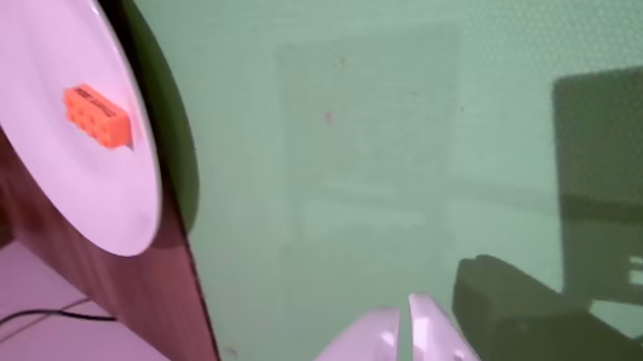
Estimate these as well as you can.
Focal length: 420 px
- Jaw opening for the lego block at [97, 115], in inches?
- Roughly 0.8 in
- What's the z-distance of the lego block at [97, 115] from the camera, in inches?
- Roughly 7.8 in
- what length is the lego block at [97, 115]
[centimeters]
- Roughly 3.9 cm
